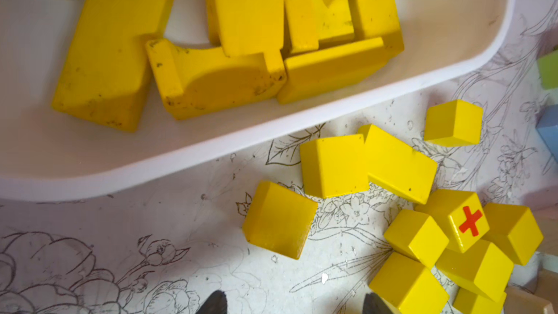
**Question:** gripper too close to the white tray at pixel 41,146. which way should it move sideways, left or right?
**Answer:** right

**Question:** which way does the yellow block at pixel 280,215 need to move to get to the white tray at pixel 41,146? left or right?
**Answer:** left

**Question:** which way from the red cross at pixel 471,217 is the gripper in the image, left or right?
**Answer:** left

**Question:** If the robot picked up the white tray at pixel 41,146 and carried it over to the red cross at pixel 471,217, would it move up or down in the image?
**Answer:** down

